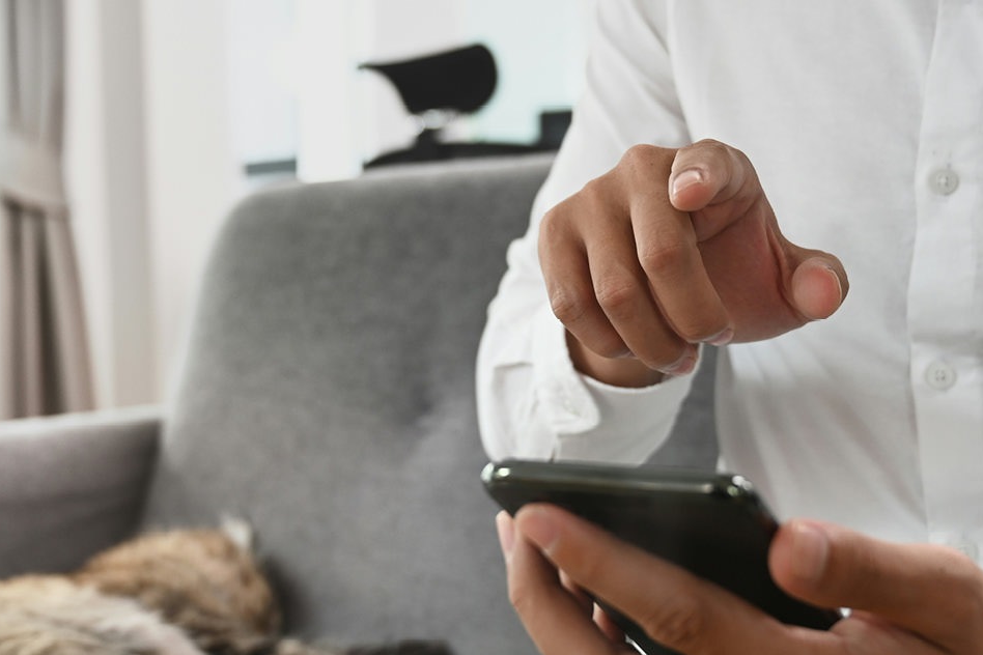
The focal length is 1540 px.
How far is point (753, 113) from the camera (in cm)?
83.3
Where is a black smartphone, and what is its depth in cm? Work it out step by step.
Location: (668, 530)
Opposite edges: (492, 463), (839, 616)
Size in the image = sqrt((839 - 492)**2 + (616 - 463)**2) = 379 px
Actual size ~ 11.3 cm
Distance = focal length * actual size / size in the image = 1540 * 11.3 / 379 = 45.9 cm
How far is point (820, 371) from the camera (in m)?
0.83
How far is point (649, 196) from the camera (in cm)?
57.7
